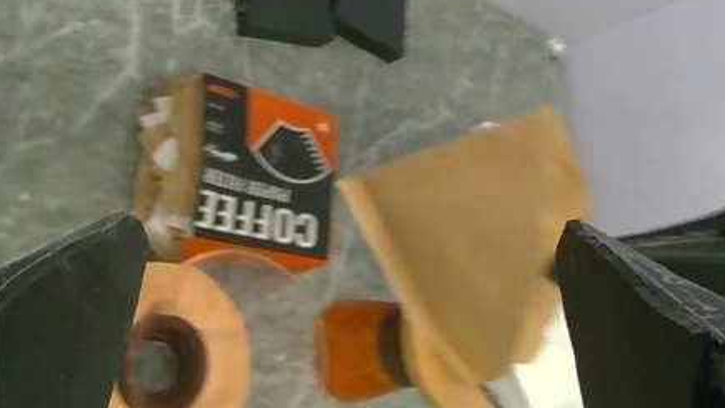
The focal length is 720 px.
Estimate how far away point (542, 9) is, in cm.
101.5
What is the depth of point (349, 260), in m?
0.682
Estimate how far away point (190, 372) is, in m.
0.432
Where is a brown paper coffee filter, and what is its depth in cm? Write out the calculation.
Location: (465, 207)
Endpoints: (447, 141), (525, 361)
Apparent span = sqrt((525 - 447)**2 + (361 - 141)**2) = 233 px
True span ~ 9.9 cm
Distance = focal length * true span / apparent span = 720 * 9.9 / 233 = 30.6 cm
